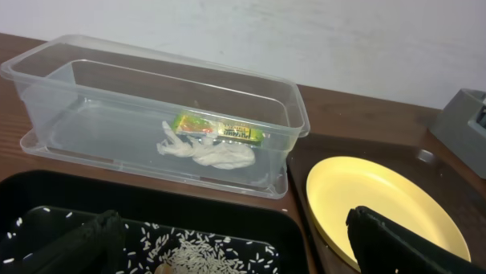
How far ahead of your fingertips is the black tray at pixel (79, 196), counting only the way the gripper faces? Roughly is fine. Tell me briefly.

5in ahead.

How big is the sideways gap from the hand to the black tray at pixel (79, 196), and which way? Roughly is fine. Tell me briefly.

It's 6in left.

